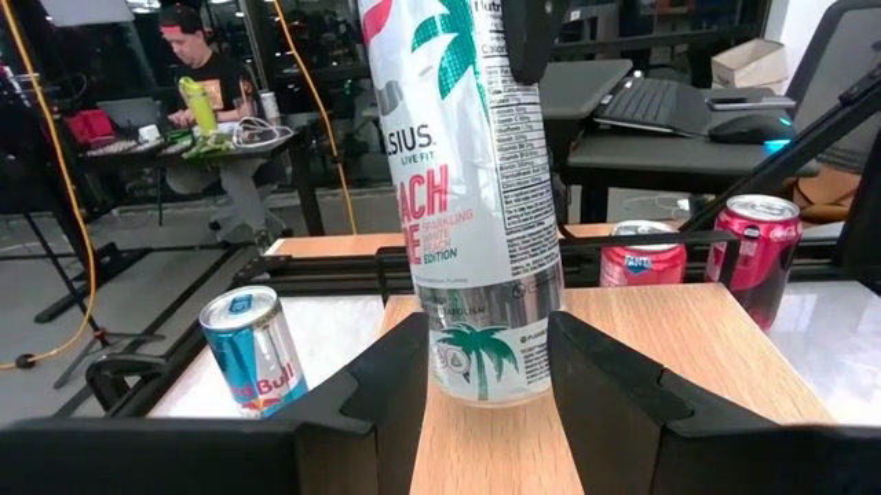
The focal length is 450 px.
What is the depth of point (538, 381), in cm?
15.3
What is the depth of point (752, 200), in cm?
40.0
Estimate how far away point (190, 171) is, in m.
2.49
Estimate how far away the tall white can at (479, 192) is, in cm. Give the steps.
Actual size ≈ 5.3 cm
Edge pixels: (398, 208), (551, 179)
Size in the image = √((551 - 398)² + (208 - 179)²) = 156 px
Depth = focal length × actual size / size in the image = 450 × 5.3 / 156 = 15.3 cm
